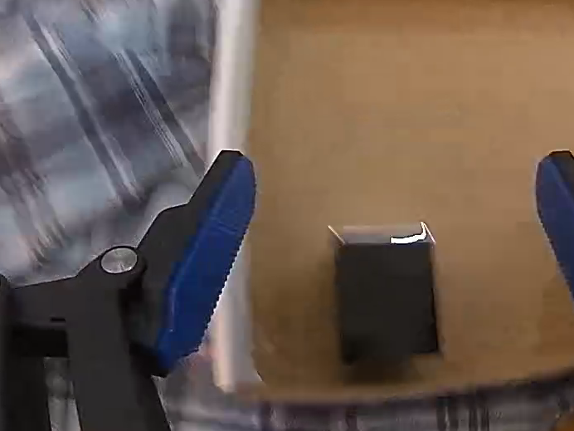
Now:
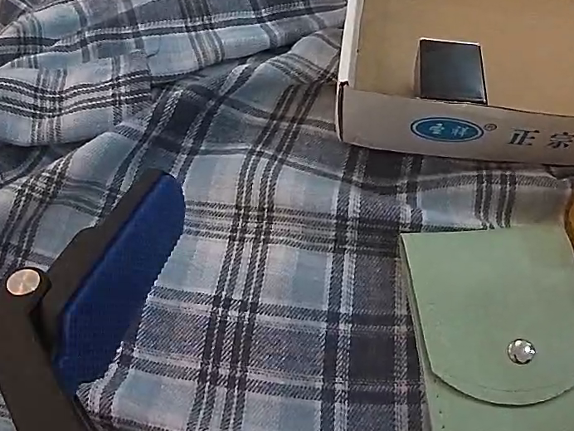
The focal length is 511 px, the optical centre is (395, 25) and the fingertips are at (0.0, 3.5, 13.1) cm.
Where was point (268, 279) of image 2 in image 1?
out of view
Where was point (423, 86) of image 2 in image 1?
[346, 336]
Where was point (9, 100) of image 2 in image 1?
out of view
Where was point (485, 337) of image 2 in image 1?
out of view
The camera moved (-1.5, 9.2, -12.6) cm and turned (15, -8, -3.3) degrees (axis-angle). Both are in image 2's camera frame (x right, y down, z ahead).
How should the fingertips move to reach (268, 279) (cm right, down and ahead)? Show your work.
Match in image 1: out of view, so can't triangulate
Depth ~ 17.4 cm
Right of the camera ~ -4.9 cm
Down from the camera ~ 9.7 cm
From the fingertips = (right, down, depth) - fingertips = (-4.9, 9.7, 17.4) - (0.0, 3.5, 13.1) = (-4.9, 6.2, 4.3) cm
Between the fingers? no
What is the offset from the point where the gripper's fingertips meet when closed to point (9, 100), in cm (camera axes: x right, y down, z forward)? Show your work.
Match in image 1: out of view, so can't triangulate
Depth ~ 18.4 cm
Right of the camera ~ -17.8 cm
Down from the camera ~ 3.5 cm
From the fingertips = (right, down, depth) - fingertips = (-17.8, 3.5, 18.4) - (0.0, 3.5, 13.1) = (-17.8, 0.0, 5.3) cm
Between the fingers? no
